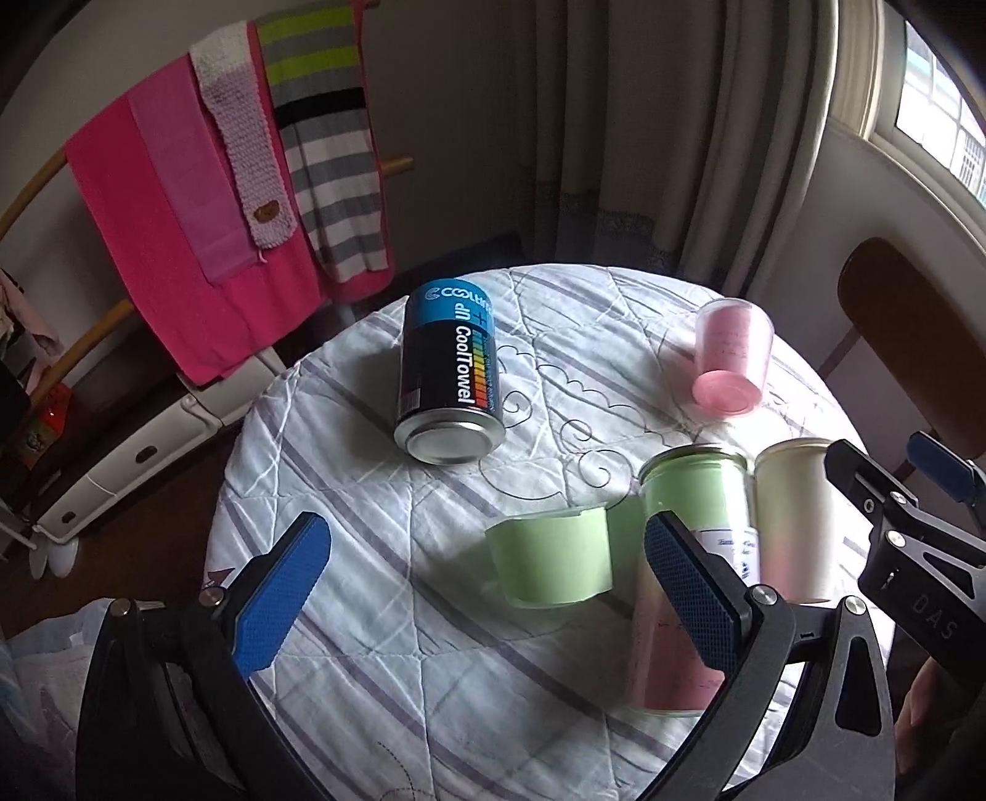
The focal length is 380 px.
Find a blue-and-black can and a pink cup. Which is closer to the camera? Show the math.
Blue-and-black can: at (450, 413), depth ≈ 19.5 cm
Pink cup: at (734, 332), depth ≈ 21.8 cm
Depths: 19.5 < 21.8
Closer: blue-and-black can
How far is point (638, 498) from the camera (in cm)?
21.6
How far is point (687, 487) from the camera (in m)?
0.162
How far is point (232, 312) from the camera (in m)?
0.765
